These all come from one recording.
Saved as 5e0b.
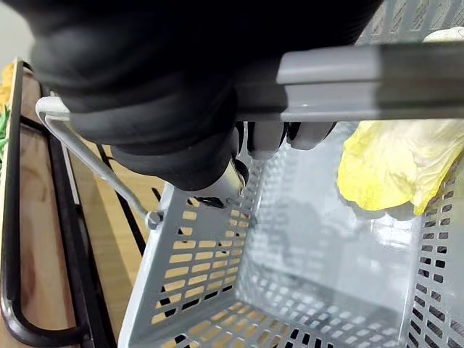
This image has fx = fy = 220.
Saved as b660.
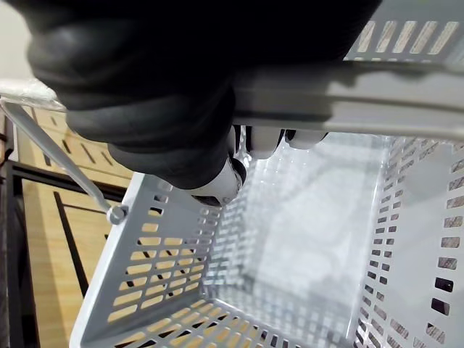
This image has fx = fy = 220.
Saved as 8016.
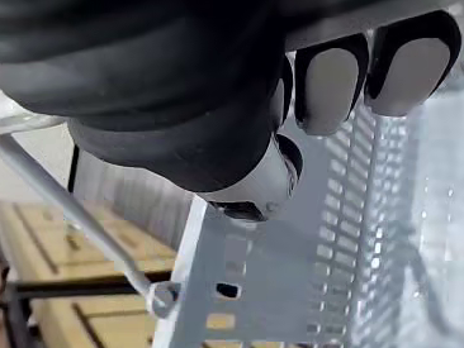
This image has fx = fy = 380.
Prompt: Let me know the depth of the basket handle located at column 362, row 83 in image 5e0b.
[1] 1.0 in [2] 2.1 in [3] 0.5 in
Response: 2

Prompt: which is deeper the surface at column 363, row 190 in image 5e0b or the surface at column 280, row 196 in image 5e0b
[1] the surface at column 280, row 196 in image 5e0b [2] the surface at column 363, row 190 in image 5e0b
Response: 1

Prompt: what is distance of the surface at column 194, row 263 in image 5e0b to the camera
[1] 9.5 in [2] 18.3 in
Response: 1

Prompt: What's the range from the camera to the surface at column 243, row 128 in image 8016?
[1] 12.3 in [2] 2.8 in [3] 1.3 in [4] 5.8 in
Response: 2

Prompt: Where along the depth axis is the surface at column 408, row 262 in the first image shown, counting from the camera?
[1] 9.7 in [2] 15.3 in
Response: 1

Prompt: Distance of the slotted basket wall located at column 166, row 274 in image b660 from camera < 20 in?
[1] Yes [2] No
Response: 1

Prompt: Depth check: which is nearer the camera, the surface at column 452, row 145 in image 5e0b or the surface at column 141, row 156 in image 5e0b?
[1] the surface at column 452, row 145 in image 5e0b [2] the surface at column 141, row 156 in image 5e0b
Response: 2

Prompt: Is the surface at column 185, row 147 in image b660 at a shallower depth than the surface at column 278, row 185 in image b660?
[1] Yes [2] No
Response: 1

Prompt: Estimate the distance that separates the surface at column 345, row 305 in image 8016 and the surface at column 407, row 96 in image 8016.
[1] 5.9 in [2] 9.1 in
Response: 2

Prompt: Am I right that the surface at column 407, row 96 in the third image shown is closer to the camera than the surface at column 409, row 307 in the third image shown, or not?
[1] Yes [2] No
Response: 1

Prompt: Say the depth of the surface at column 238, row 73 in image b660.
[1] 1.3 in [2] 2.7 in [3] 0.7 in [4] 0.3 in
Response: 2

